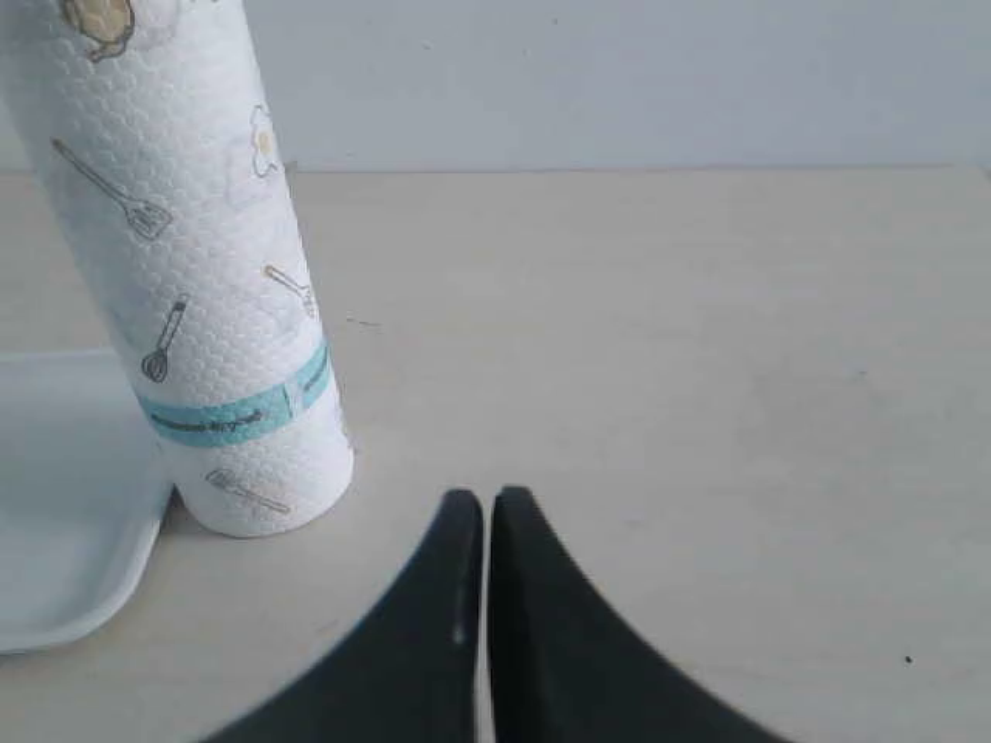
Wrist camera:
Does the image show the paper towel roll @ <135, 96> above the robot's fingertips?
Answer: yes
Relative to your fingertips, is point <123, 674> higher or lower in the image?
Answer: lower
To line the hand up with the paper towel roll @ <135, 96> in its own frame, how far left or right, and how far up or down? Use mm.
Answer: left 105 mm, up 59 mm
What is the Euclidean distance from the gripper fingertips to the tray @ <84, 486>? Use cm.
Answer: 32.3 cm
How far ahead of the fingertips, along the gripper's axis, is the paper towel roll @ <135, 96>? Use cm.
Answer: 14.0 cm
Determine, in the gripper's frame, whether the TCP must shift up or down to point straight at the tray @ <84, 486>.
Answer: down
